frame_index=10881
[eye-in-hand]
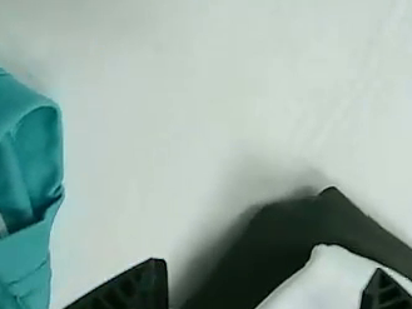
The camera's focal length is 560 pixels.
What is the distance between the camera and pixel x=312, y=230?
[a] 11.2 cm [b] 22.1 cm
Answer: b
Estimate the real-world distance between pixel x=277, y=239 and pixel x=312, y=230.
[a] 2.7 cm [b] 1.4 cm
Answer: b
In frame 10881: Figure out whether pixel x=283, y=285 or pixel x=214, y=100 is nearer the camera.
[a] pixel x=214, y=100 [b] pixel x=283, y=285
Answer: b
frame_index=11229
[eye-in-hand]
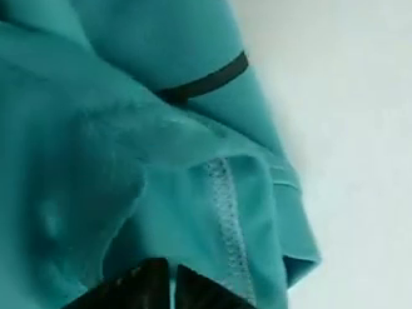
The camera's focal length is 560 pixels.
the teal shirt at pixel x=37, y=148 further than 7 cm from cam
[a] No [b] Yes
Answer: b
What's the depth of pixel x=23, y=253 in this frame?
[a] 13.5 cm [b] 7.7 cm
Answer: a
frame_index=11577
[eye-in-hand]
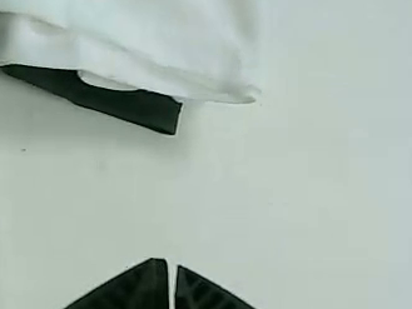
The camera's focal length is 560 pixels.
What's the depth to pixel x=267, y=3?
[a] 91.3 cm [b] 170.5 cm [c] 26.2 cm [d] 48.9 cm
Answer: c
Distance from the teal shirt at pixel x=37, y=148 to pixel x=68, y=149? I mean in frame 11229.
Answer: 0.7 cm
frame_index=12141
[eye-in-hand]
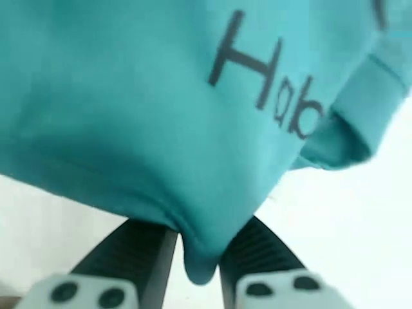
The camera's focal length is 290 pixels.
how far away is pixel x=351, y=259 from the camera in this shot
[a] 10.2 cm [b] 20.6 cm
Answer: b
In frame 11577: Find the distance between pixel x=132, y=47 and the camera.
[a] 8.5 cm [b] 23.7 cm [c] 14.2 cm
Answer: b
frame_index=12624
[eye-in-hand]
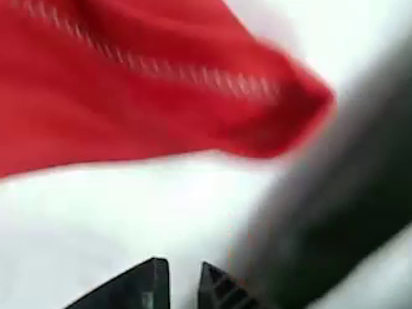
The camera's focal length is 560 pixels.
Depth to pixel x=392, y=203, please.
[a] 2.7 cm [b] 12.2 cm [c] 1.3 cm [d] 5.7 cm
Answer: b
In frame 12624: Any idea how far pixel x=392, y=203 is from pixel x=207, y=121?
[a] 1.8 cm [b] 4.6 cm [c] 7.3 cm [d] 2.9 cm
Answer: b
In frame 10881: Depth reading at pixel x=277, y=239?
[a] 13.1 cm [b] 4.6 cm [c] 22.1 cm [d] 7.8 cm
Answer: c
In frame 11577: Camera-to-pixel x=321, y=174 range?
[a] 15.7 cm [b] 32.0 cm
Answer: b
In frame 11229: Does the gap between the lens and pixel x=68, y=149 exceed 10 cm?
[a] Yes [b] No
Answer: a
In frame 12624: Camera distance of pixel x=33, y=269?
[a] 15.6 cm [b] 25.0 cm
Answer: a
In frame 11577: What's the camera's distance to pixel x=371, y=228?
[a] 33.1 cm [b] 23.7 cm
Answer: a
